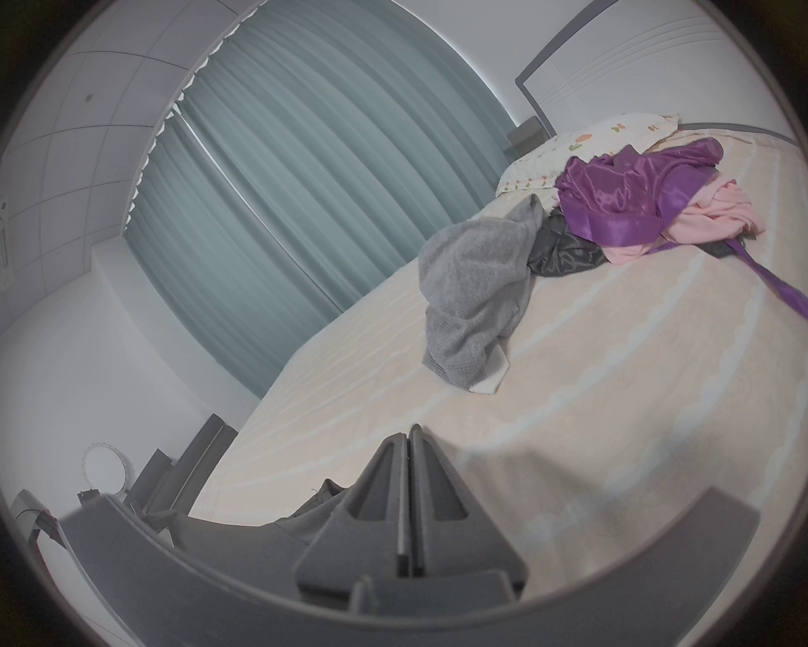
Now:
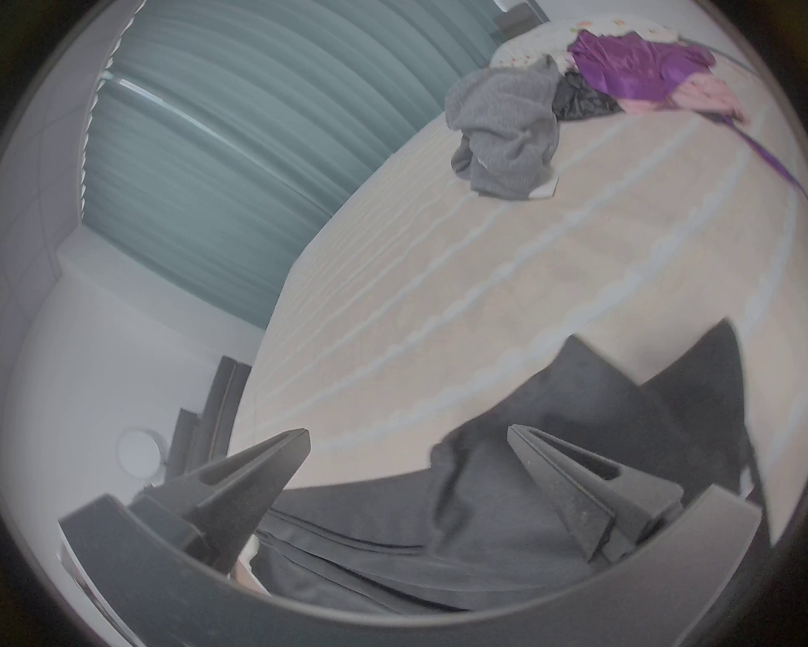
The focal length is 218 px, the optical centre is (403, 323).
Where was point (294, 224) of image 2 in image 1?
[306, 312]
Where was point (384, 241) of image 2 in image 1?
[356, 379]
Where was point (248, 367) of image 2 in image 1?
[233, 434]
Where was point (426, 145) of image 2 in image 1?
hidden
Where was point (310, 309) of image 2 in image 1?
[287, 418]
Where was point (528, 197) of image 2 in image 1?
[469, 390]
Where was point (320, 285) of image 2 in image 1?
[302, 395]
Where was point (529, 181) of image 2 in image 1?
[468, 378]
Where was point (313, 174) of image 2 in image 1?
[331, 271]
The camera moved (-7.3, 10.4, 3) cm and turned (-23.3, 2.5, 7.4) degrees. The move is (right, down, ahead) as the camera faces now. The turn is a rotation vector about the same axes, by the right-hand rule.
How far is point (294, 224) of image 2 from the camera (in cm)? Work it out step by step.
Match in image 1: (306, 312)
Lens distortion: too large to triangulate
Estimated depth ≈ 135.8 cm
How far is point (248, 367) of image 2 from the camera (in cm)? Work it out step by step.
Match in image 1: (233, 434)
Lens distortion: too large to triangulate
Estimated depth ≈ 194.3 cm
